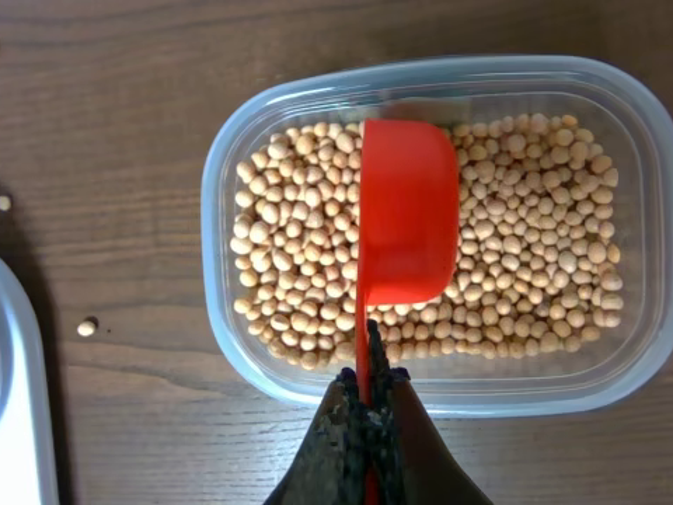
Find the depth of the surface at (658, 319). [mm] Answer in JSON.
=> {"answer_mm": 138}
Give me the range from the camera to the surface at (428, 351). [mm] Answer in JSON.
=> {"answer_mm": 178}
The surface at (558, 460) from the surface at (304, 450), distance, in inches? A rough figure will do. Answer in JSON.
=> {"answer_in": 8}
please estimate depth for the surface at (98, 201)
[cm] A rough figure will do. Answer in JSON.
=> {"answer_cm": 26}
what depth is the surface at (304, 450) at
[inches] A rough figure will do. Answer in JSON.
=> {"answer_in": 3}
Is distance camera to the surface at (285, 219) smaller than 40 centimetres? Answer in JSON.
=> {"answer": true}
